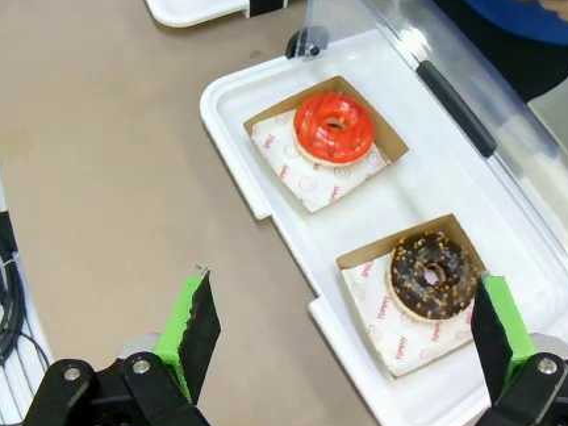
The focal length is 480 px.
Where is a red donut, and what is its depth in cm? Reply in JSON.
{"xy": [335, 130], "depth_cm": 52.1}
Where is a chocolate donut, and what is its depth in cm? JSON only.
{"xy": [431, 276], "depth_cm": 46.1}
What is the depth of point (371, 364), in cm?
42.4
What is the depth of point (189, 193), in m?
0.50
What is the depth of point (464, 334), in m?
0.44
